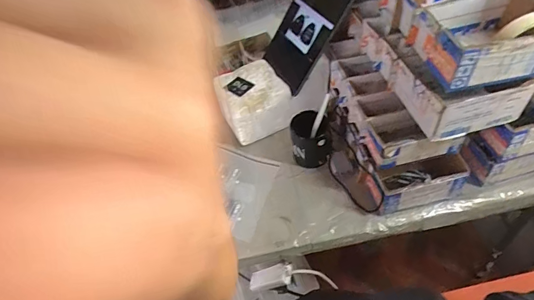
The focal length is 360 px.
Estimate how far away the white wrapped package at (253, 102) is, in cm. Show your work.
Edges: (242, 66), (270, 134)
Real span ≈ 17.2 cm
Span in pixels = √((270 - 242)² + (134 - 66)²) = 74 px
Distance = focal length · real span / span in pixels = 360 · 17.2 / 74 = 83.7 cm
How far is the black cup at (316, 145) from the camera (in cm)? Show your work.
Edges: (310, 110), (310, 168)
Real span ≈ 12.3 cm
Span in pixels = 168 - 110 = 58 px
Distance = focal length · real span / span in pixels = 360 · 12.3 / 58 = 76.3 cm
